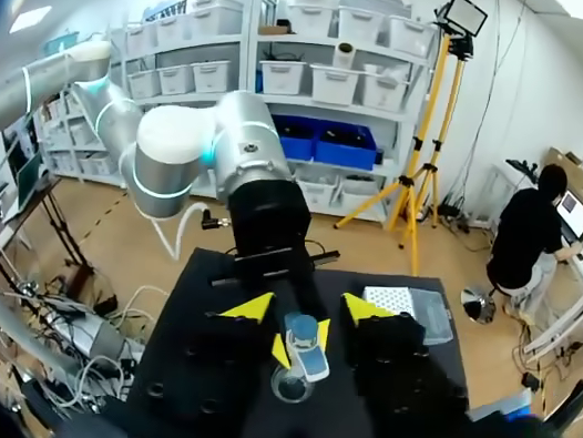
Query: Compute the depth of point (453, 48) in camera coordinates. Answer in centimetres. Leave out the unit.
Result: 99.4
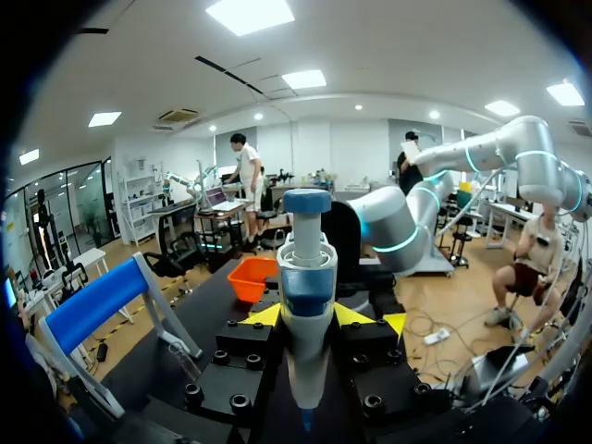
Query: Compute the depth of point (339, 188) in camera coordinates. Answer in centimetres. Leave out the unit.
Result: 512.6
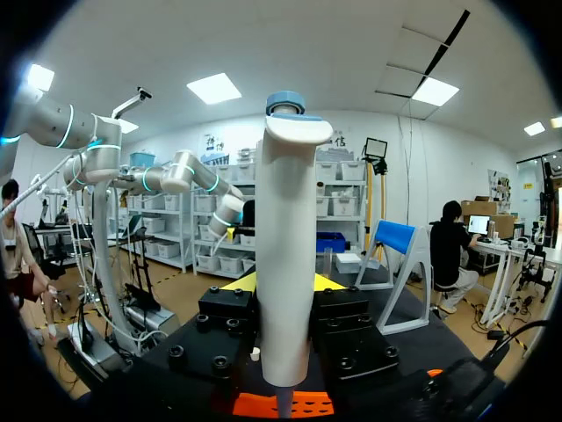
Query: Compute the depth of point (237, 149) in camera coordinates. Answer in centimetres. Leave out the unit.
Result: 291.0
